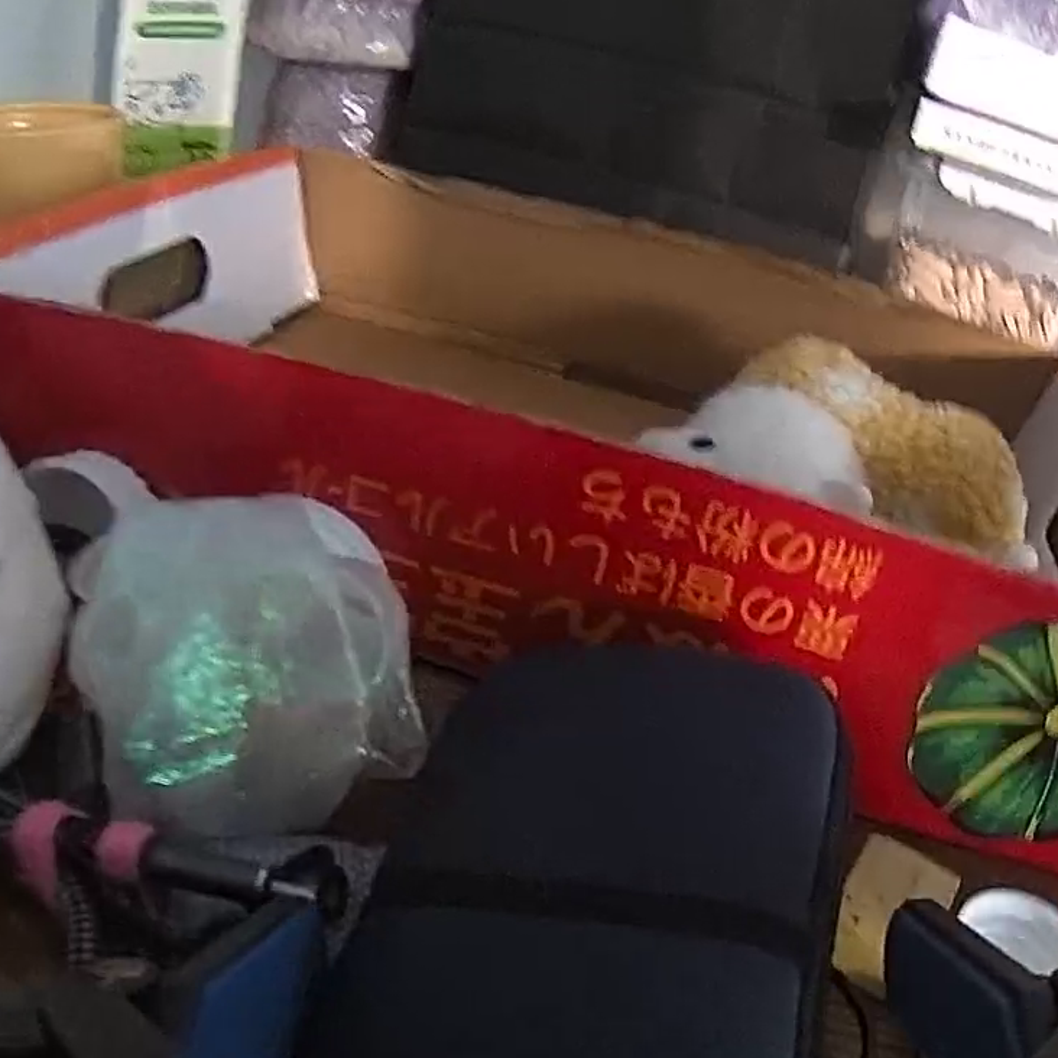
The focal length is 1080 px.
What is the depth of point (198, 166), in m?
0.33
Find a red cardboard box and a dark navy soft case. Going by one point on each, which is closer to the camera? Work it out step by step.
Red cardboard box: at (551, 547), depth ≈ 21.3 cm
Dark navy soft case: at (610, 846), depth ≈ 15.6 cm
Depths: 15.6 < 21.3
Closer to the camera: dark navy soft case
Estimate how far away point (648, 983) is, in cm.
13.7
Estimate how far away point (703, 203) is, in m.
0.52
